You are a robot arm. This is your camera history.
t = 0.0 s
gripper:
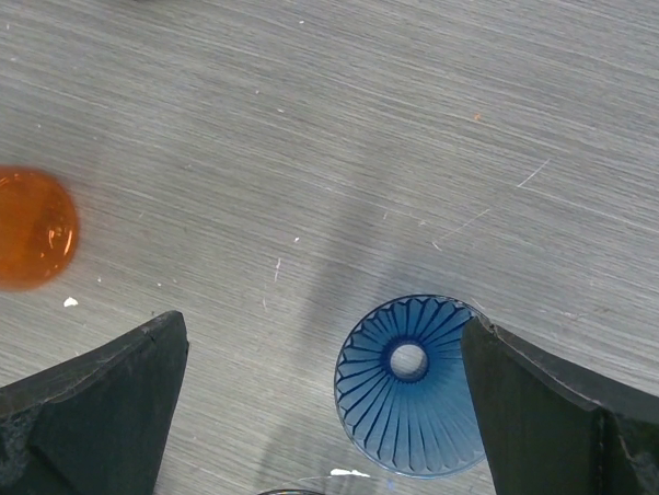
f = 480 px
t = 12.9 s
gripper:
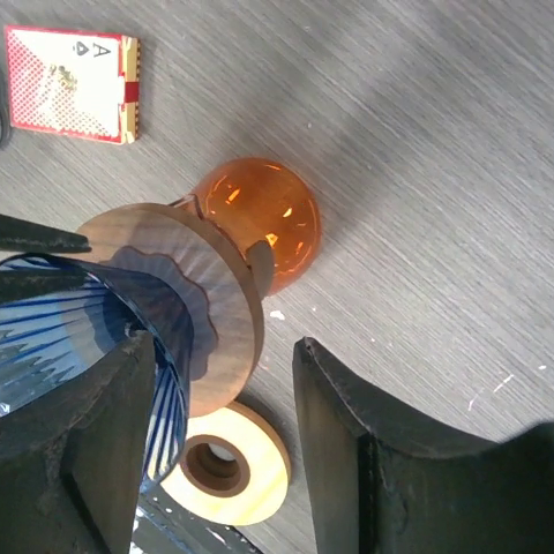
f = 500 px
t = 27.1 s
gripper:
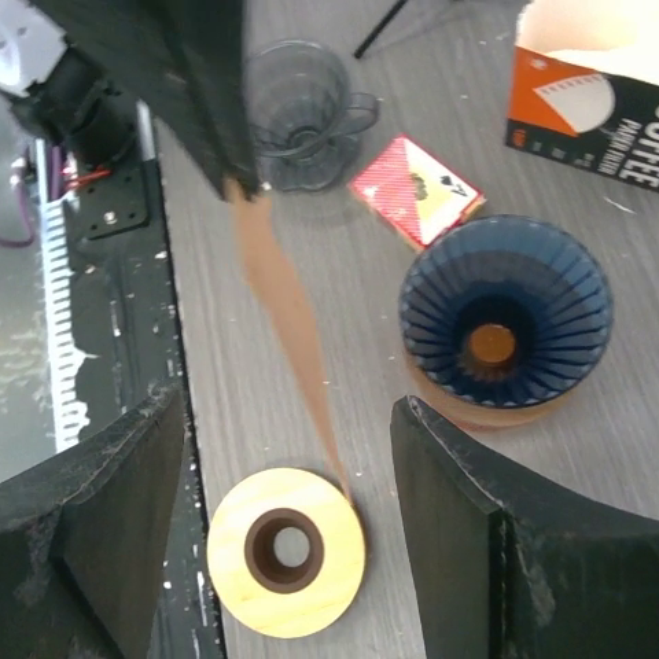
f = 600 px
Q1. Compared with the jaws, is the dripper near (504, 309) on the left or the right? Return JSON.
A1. {"result": "right"}

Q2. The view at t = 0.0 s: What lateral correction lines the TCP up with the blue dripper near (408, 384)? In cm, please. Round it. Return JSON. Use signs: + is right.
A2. {"right_cm": 5}

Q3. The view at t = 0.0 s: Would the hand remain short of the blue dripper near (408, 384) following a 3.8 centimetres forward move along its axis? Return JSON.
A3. {"result": true}

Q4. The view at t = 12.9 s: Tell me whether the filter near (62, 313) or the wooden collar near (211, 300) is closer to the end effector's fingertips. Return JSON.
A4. {"result": "wooden collar"}

